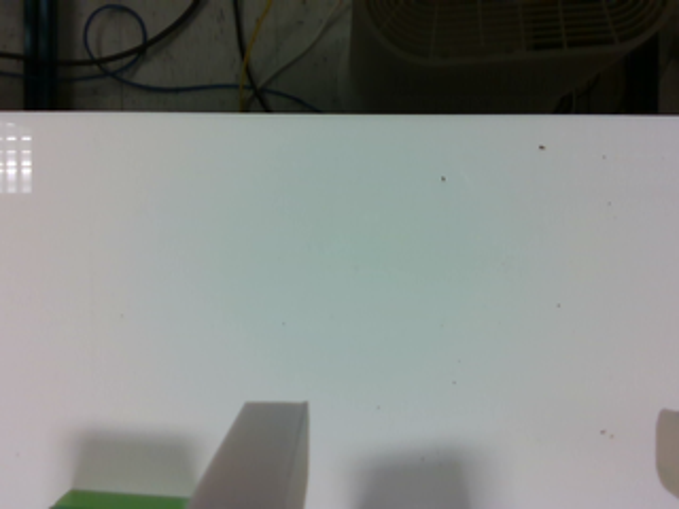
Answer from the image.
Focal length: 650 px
If I'm looking through this camera, how far away is pixel (51, 429), in cm? Digits only. 29.9
How far is pixel (548, 310) from where the picture was taken, in cm? Digits only. 29.9
Find the distance between pixel (546, 488) and the camera. Use cm. Digits only. 30.0
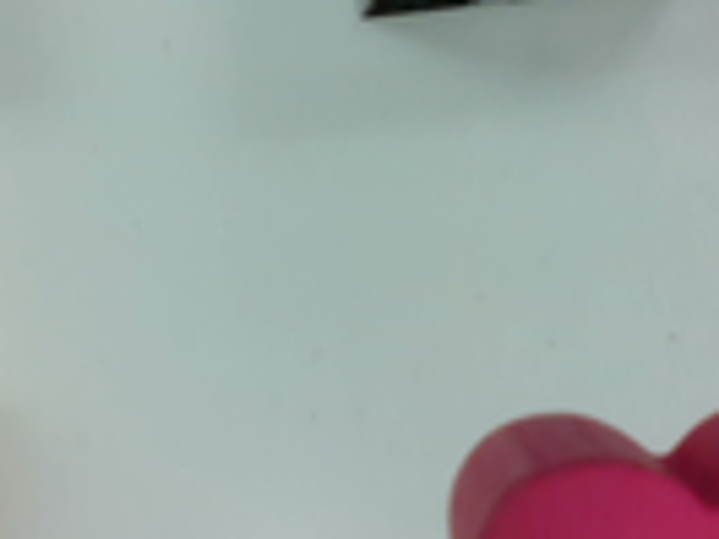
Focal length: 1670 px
If I'm looking through this camera, how far away is pixel (449, 313), in cm? Digits only. 29.0
How far is pixel (117, 57) from where the picture was taken, in cm? Digits only. 28.4
Find the distance between pixel (226, 492) and the camera. Use cm. Digits only. 29.0
